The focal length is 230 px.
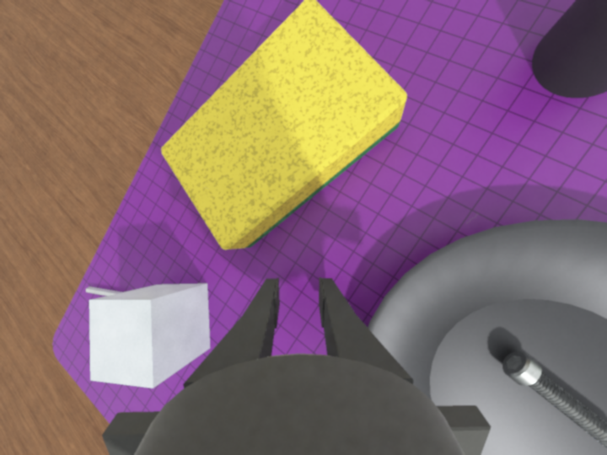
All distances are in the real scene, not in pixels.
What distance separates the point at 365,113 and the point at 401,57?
0.05 metres

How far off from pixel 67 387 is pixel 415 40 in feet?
5.96

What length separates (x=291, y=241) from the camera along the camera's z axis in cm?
13.9

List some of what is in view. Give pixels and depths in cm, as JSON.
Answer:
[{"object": "plate", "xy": [503, 315], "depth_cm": 10.6}, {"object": "bolt", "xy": [555, 394], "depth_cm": 9.2}, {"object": "sponge", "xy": [283, 127], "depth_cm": 11.3}, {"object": "cube", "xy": [147, 333], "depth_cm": 11.3}]

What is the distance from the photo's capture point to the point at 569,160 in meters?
0.10

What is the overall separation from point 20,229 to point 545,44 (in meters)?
2.05

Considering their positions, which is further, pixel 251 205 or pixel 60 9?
pixel 60 9

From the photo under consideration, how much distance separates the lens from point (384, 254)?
4.90 inches

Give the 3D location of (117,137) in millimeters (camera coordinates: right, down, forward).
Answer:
(-896, -433, 1119)

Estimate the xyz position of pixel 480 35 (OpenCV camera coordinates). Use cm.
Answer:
(8.9, -9.6, 11.6)

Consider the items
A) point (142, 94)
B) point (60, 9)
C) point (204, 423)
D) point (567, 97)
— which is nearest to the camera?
point (204, 423)

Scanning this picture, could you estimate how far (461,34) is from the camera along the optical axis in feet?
0.39

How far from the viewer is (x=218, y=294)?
0.15 m

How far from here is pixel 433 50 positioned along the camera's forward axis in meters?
0.12

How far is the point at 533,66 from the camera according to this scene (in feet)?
0.36

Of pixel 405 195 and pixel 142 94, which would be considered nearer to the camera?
pixel 405 195

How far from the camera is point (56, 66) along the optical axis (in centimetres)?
126.0

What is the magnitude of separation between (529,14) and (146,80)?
1415 mm
